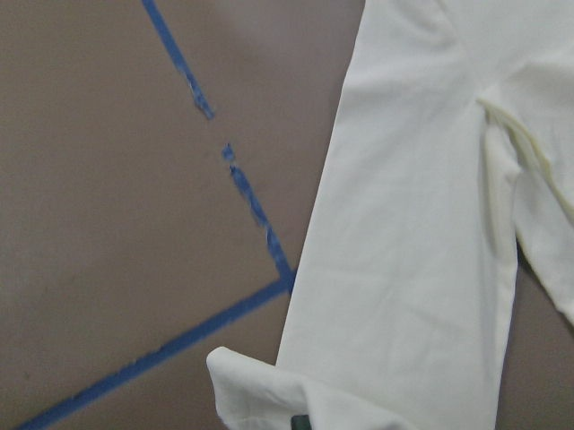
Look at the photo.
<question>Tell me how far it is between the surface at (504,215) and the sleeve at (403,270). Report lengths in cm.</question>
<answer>Approximately 7.6 cm.</answer>
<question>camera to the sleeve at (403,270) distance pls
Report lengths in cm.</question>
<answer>Approximately 27.4 cm.</answer>
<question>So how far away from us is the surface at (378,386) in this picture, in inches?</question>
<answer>Approximately 10.0 in.</answer>
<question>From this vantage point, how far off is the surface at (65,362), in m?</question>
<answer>Approximately 0.276 m.</answer>
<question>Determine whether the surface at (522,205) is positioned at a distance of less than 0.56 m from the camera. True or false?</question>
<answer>True.</answer>
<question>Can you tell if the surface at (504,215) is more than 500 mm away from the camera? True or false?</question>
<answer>False.</answer>
